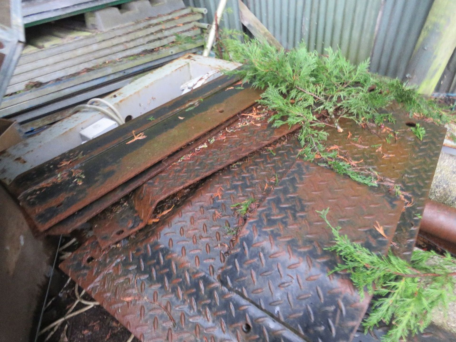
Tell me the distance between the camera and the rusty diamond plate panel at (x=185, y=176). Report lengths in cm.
The camera is 82 cm from the rusty diamond plate panel at (x=185, y=176).
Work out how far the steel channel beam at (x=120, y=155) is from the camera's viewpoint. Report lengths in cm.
The depth is 88 cm.
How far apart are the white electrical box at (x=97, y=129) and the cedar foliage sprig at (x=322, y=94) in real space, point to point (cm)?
78 cm
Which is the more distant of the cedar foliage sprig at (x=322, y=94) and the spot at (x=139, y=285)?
The cedar foliage sprig at (x=322, y=94) is further.
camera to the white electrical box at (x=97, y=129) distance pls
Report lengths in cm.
The depth is 116 cm.
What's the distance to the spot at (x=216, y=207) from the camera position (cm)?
Somewhere near 79 cm.
